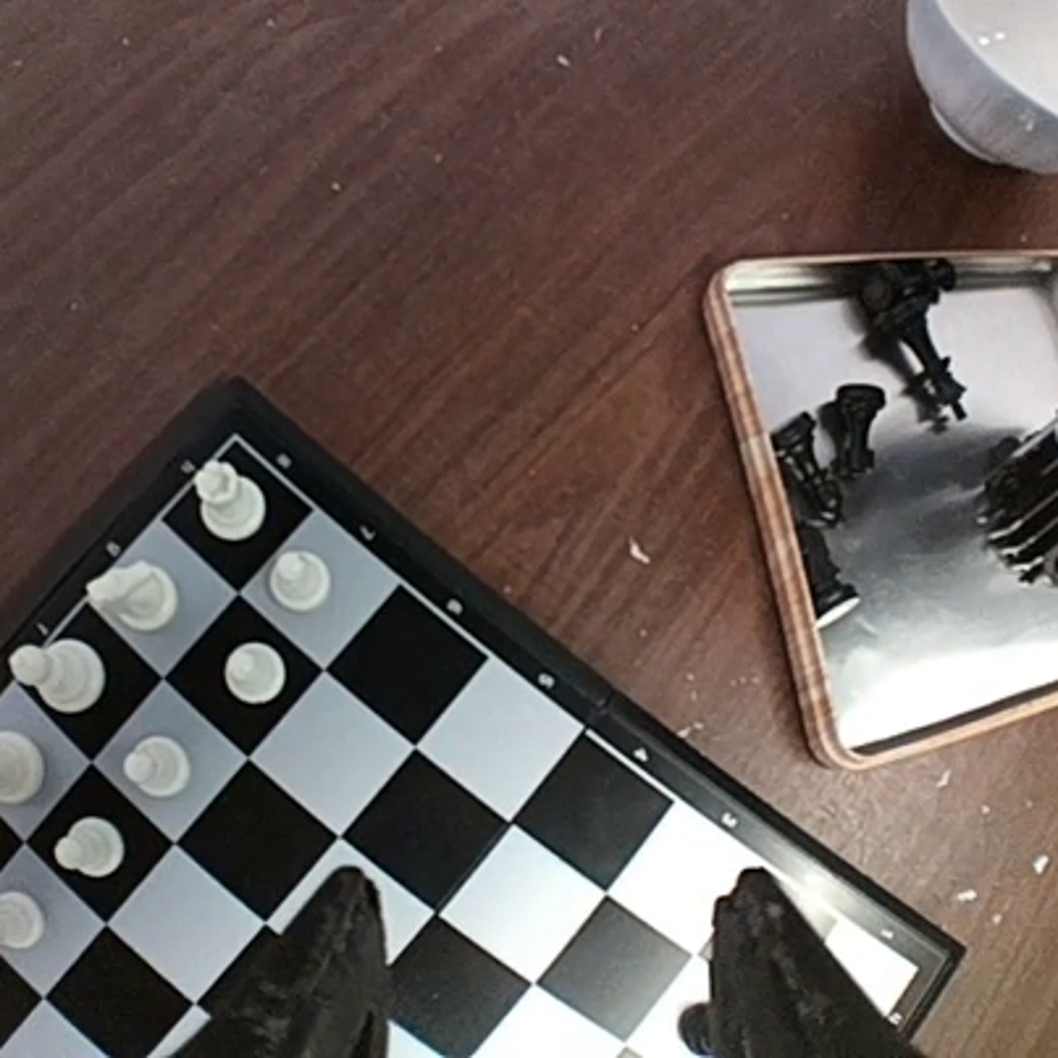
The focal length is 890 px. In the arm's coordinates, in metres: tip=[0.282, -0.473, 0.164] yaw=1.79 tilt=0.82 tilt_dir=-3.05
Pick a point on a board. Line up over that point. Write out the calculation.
Board: pixel (544, 841)
Going straight down, the gripper lands at: (479, 845)
Error right in the image ~ 0.018 m
Error up in the image ~ 0.001 m
Image right, in the arm's axes = (cos(yaw), sin(yaw)) = (cos(1.79), sin(1.79)) = (-0.217, 0.976)
Image up, in the arm's axes = (-sin(yaw), cos(yaw)) = (-0.976, -0.217)
Move = error right * image right + error up * image up = 0.018 * (-0.217, 0.976) + 0.001 * (-0.976, -0.217) = (-0.005, 0.017) m
Target = tip + move = (0.282, -0.473) + (-0.005, 0.017) = (0.277, -0.456) m
Distance to move = sqrt((-0.005)**2 + 0.017**2) = 0.018 m
Lined up before moving (within 0.02 m)? 0.018 < 0.02, so yes
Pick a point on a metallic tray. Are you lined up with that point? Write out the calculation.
Metallic tray: pixel (951, 649)
Going straight down, the gripper lands at: (479, 845)
Error right in the image ~ 0.155 m
Error up in the image ~ 0.055 m
Image right, in the arm's axes = (cos(yaw), sin(yaw)) = (cos(1.79), sin(1.79)) = (-0.217, 0.976)
Image up, in the arm's axes = (-sin(yaw), cos(yaw)) = (-0.976, -0.217)
Move = error right * image right + error up * image up = 0.155 * (-0.217, 0.976) + 0.055 * (-0.976, -0.217) = (-0.087, 0.139) m
Target = tip + move = (0.282, -0.473) + (-0.087, 0.139) = (0.195, -0.334) m
Distance to move = sqrt((-0.087)**2 + 0.139**2) = 0.164 m
Lined up (within 0.02 m)? 0.164 >= 0.02, so no
